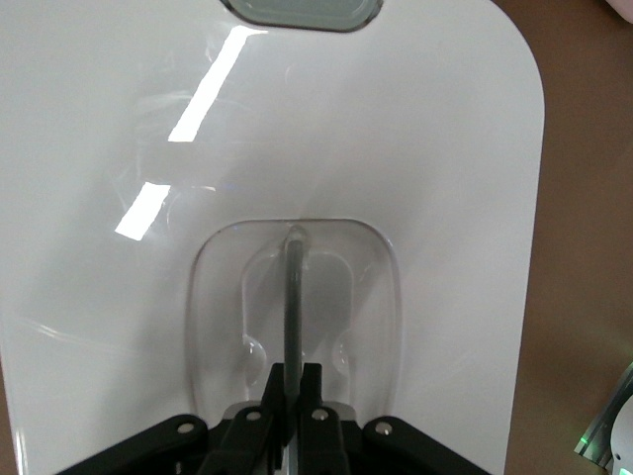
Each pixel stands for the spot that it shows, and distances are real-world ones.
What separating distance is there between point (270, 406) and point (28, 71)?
0.18 m

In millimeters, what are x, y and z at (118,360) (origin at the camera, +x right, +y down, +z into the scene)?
(-127, 75, 240)

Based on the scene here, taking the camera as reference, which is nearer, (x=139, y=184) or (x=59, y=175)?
(x=139, y=184)

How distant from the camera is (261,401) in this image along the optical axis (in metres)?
0.13

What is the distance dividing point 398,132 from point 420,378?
0.520 feet

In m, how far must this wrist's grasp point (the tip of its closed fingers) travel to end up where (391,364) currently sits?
0.05

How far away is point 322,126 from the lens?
154mm

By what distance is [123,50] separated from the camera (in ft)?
0.51

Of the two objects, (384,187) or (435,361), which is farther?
(435,361)

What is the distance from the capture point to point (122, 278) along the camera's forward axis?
167 mm

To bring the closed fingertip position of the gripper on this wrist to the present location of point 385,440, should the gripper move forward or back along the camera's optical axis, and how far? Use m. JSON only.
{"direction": "back", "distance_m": 0.061}

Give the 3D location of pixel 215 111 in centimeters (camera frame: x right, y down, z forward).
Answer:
(-4.1, -5.2, 15.1)

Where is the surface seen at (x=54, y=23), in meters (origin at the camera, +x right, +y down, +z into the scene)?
(-0.116, -0.096, 0.167)

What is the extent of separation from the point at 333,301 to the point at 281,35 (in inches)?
4.21

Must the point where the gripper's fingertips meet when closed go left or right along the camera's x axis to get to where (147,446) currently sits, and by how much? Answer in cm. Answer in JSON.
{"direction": "left", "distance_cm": 3.5}

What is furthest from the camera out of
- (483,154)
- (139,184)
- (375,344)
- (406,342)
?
(483,154)

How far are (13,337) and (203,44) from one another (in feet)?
0.79

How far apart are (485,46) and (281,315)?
172 millimetres

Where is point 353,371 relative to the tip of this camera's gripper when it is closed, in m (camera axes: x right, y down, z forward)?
(0.026, -0.003, 0.009)

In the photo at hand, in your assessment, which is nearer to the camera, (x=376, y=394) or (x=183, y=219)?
(x=183, y=219)

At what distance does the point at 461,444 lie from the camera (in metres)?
0.27

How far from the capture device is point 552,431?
50.8 centimetres

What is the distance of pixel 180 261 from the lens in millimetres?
150

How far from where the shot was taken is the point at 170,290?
150 mm

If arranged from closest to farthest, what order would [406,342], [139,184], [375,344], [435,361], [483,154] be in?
[139,184] < [375,344] < [406,342] < [483,154] < [435,361]

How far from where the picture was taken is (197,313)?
0.15 m

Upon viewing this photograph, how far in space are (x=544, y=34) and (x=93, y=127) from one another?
0.46m
